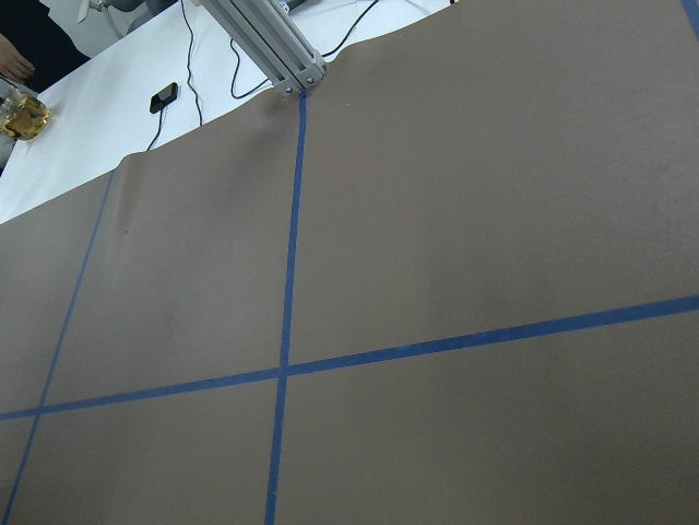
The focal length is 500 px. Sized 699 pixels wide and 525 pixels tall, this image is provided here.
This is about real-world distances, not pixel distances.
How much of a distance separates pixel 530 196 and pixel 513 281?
0.077 m

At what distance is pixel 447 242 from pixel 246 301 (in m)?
0.229

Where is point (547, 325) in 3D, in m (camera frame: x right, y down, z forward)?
(0.144, 0.047, 0.366)

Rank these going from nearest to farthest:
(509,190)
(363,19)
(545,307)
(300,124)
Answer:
(545,307) → (509,190) → (300,124) → (363,19)

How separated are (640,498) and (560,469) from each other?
4.6 centimetres

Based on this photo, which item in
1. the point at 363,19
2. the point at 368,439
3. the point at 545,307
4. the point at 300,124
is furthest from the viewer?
the point at 363,19

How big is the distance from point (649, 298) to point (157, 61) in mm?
1211

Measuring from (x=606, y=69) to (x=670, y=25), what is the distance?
0.189ft

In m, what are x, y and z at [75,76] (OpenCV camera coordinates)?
(-0.816, -0.550, 1.497)

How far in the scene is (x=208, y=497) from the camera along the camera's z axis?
1.503ft

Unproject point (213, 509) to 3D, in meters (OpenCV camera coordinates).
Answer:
(-0.122, 0.222, 0.449)

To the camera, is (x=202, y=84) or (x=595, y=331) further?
(x=202, y=84)

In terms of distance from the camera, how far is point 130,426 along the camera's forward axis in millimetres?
553

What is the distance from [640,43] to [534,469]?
357 mm

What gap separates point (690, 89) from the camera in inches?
15.16

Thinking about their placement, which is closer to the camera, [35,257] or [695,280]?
[695,280]

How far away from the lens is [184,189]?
2.304 feet

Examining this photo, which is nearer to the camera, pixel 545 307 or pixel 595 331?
pixel 595 331

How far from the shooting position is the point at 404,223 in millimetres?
475

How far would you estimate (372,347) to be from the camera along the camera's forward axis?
1.426 feet

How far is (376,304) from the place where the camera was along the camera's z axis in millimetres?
452

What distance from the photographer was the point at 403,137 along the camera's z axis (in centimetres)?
52.4

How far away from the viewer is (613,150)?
0.397 meters
